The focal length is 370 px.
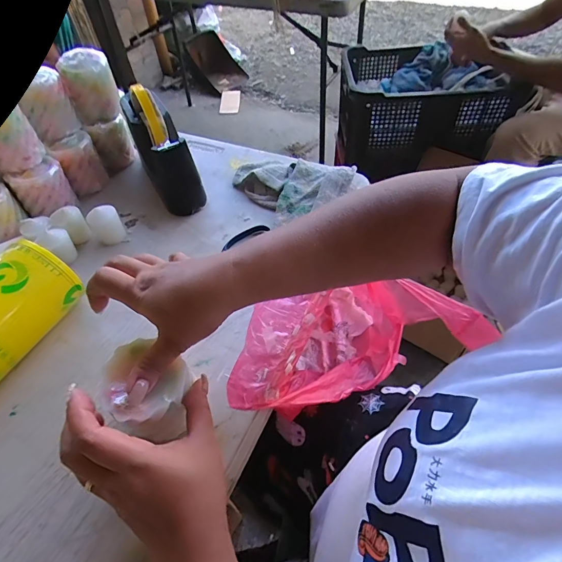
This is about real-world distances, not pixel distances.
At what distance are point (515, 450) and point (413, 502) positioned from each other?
61mm

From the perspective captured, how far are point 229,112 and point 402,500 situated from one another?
245.2cm

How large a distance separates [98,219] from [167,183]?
0.103m

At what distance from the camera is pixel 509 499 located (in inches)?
6.46

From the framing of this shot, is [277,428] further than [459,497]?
Yes

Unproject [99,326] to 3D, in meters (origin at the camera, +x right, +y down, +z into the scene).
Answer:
(-0.204, 0.051, 0.414)

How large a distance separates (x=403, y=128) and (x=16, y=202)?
1.053 metres

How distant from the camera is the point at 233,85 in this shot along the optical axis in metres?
2.597

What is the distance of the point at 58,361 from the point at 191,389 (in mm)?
191

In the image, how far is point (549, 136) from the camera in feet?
3.449

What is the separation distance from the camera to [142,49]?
2351 mm

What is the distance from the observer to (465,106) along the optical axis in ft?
3.544

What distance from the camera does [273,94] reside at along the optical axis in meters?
2.510

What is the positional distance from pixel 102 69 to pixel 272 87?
229.8 centimetres

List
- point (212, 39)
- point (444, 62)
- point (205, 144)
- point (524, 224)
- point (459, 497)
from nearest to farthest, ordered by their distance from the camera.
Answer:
point (459, 497), point (524, 224), point (205, 144), point (444, 62), point (212, 39)

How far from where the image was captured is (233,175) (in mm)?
582

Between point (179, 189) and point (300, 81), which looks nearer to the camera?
point (179, 189)

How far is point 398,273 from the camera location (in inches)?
12.19

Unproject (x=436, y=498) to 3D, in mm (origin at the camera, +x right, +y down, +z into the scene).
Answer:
(80, 112, 190)

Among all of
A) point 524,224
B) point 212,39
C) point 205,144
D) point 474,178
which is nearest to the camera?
point 524,224

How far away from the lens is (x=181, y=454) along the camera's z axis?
0.831ft

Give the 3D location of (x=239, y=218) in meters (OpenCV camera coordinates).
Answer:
(-0.058, -0.088, 0.519)
